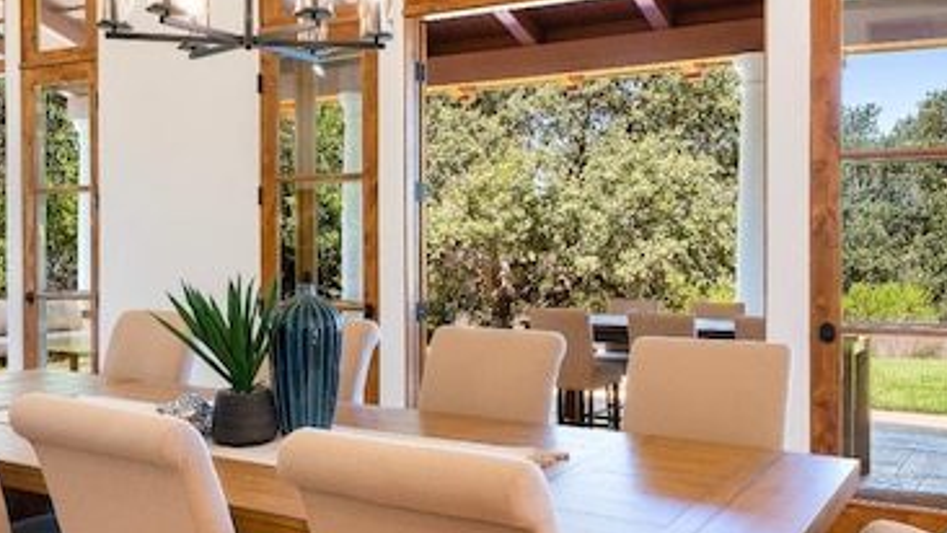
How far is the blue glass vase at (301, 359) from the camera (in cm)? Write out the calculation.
Endpoints: (306, 285), (306, 428)
Physical span ≈ 35.9 cm
Span in pixels = 428 - 285 = 143 px
Focal length ≈ 960 px
Distance from the camera = focal length × physical span / span in pixels = 960 × 35.9 / 143 = 241.0 cm
